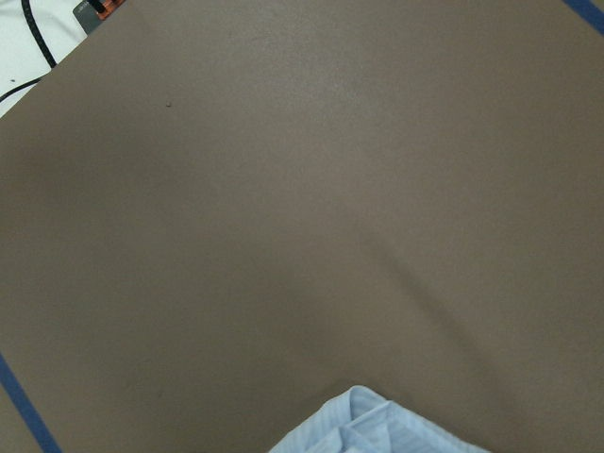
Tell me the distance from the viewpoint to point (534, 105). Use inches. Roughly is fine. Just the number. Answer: 9
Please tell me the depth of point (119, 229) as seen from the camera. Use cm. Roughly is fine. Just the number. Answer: 27
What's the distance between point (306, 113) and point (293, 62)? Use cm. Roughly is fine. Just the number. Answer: 3
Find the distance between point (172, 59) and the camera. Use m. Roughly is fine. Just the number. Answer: 0.28
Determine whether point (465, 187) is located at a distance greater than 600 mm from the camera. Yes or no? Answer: no
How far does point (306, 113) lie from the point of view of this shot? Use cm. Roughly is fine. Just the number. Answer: 26
